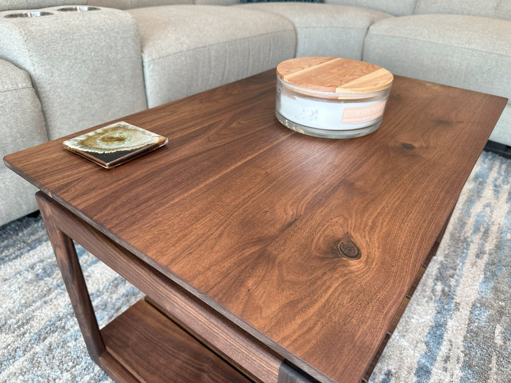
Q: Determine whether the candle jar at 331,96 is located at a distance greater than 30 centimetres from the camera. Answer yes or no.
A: yes
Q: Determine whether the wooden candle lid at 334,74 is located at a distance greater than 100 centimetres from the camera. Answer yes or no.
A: no
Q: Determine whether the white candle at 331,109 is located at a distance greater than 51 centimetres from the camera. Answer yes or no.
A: yes
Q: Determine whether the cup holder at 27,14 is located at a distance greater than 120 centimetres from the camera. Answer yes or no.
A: no
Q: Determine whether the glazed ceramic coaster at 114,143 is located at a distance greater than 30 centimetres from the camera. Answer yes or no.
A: yes
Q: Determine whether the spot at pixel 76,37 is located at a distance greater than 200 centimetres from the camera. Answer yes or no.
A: no
